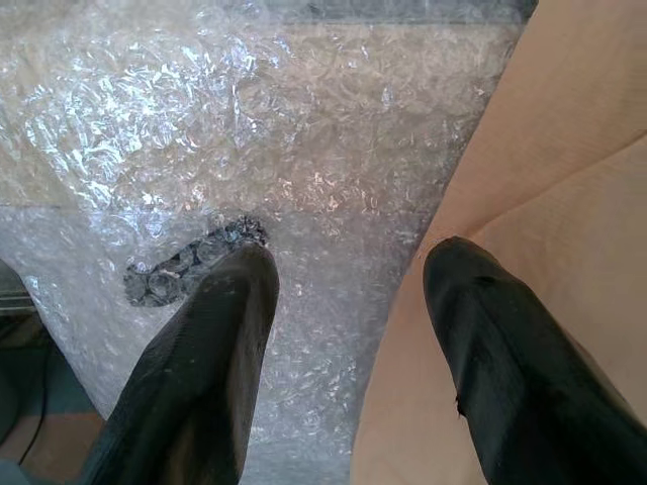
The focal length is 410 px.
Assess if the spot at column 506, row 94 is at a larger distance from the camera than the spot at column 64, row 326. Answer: No.
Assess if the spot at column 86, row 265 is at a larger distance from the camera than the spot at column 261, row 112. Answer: Yes.
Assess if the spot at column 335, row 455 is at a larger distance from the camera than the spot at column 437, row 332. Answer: Yes.
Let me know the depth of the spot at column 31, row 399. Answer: 60.7 centimeters.
